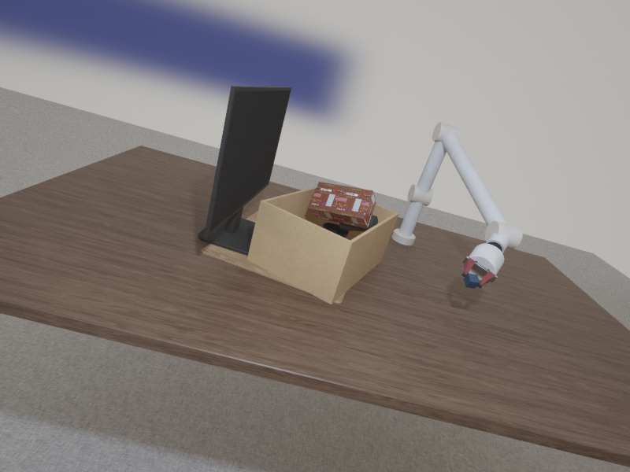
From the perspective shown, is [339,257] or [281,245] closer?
[339,257]

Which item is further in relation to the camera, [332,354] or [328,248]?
[328,248]

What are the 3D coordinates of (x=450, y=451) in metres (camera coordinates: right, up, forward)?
(0.605, -0.963, 1.770)

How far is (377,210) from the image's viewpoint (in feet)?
4.098

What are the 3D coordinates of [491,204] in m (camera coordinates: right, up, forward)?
(0.508, 0.092, 1.142)

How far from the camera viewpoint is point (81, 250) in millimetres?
888

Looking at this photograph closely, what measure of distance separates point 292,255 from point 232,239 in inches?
8.84

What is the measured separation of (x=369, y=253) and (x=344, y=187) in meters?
0.209

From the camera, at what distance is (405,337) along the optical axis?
3.027 feet

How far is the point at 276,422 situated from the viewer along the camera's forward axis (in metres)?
1.659

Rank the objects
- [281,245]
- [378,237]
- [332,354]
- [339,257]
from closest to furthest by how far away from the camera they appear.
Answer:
[332,354]
[339,257]
[281,245]
[378,237]

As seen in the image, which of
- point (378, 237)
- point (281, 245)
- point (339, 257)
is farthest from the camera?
point (378, 237)

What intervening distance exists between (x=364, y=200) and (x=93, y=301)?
70.7 cm

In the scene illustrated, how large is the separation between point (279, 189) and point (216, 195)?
85.1cm

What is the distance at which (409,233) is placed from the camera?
58.54 inches

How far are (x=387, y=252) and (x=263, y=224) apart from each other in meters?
0.541

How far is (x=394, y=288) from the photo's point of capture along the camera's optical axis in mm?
1142

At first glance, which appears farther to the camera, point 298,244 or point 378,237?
point 378,237

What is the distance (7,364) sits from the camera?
1.565m

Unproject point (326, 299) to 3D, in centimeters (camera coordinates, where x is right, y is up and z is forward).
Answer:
(2.8, -15.4, 96.8)

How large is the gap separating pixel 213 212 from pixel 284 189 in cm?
86.3

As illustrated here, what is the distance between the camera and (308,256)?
3.167ft

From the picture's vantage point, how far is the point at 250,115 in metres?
0.923
